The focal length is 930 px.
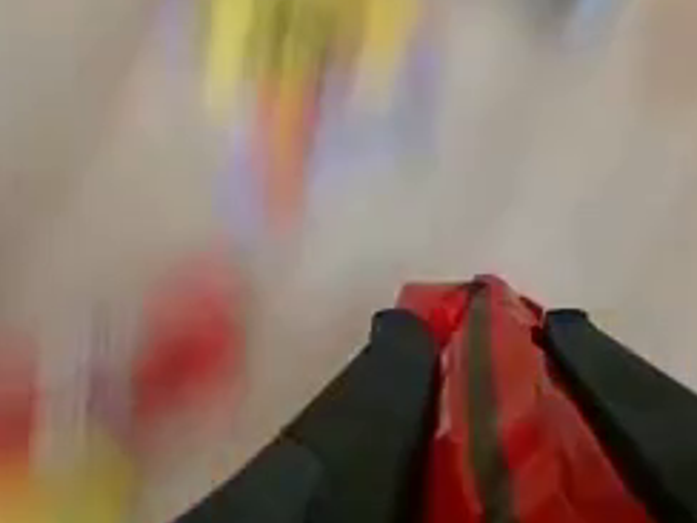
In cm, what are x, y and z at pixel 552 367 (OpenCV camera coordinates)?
(2.0, 1.0, 9.1)

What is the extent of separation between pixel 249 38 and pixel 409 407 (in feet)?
0.798

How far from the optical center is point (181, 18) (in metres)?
0.304

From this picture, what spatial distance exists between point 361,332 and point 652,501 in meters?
0.243

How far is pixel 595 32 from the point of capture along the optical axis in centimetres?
31.6

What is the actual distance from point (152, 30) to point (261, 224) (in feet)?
0.240

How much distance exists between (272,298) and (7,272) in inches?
3.31

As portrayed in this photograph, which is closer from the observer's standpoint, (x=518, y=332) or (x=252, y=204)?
(x=518, y=332)

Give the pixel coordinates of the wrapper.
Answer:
(478, 324)

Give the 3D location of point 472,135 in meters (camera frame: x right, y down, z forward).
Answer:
(0.043, -0.043, 0.313)

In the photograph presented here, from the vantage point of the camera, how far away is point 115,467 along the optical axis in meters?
0.303

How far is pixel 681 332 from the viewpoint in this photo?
31.9 centimetres

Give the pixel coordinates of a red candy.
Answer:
[478,498]

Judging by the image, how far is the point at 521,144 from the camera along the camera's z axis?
0.314 meters

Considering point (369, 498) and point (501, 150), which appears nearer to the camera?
point (369, 498)

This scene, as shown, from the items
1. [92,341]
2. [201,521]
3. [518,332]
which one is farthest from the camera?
[92,341]

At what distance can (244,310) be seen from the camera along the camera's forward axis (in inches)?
12.08

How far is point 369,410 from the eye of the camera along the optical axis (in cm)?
8.0

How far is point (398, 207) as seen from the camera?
0.311m
